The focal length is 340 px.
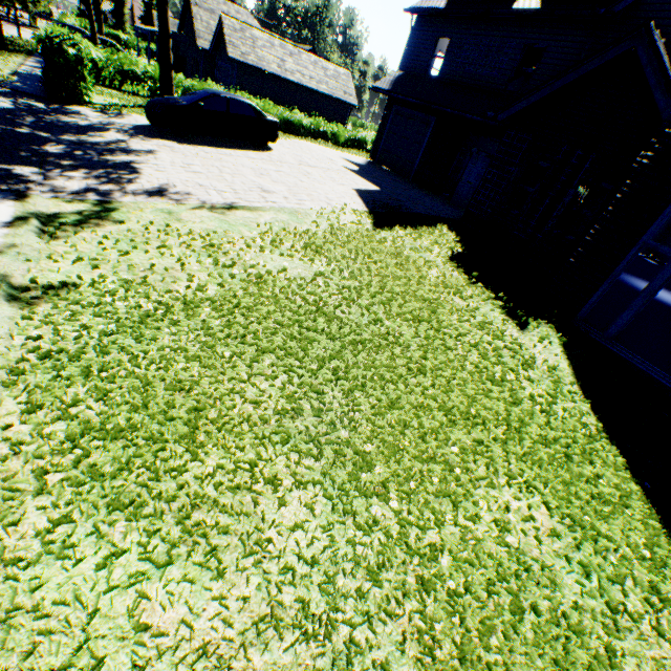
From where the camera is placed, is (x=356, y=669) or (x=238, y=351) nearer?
(x=356, y=669)

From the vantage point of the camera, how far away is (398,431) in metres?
4.01

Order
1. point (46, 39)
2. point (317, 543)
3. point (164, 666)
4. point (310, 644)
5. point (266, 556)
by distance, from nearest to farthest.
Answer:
point (164, 666) → point (310, 644) → point (266, 556) → point (317, 543) → point (46, 39)

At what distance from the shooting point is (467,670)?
2453 mm

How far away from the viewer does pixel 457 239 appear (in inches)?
372

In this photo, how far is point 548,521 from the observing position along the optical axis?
3.50 metres

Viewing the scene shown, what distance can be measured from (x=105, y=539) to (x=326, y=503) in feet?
5.88

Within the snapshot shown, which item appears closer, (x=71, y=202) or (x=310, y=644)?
(x=310, y=644)

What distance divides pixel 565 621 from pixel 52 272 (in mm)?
7138

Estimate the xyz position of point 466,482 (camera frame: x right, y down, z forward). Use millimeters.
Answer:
(1431, 1615, 3678)

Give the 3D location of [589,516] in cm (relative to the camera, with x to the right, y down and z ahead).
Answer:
(269, 192, 355)

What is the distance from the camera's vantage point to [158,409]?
11.4 feet

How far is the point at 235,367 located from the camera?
430cm

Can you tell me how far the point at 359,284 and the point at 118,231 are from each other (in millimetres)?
4620

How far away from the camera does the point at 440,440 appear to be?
4.03 meters

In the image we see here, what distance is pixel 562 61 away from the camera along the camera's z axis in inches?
468

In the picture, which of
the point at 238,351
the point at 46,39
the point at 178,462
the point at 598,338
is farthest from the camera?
the point at 46,39

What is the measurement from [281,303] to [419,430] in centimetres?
284

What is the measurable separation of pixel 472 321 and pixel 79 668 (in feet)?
21.9

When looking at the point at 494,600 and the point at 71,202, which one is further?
the point at 71,202

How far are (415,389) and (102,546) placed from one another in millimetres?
3605

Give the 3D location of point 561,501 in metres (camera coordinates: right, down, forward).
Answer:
(2.41, 1.77, 3.58)

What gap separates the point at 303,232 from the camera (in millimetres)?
8133
